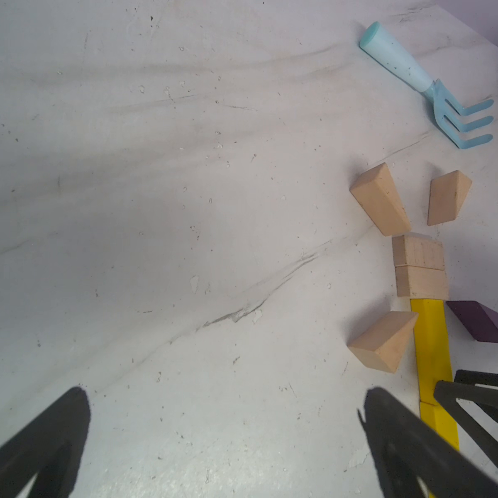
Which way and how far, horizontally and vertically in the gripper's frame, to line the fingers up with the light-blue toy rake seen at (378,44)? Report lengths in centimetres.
17 cm to the right / 13 cm up
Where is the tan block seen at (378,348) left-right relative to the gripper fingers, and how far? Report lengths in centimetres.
12 cm to the right
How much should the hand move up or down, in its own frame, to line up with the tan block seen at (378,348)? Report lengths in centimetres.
8 cm down
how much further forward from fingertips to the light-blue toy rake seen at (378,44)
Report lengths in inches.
12 in
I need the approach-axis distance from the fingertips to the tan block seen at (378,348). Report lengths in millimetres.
105 mm
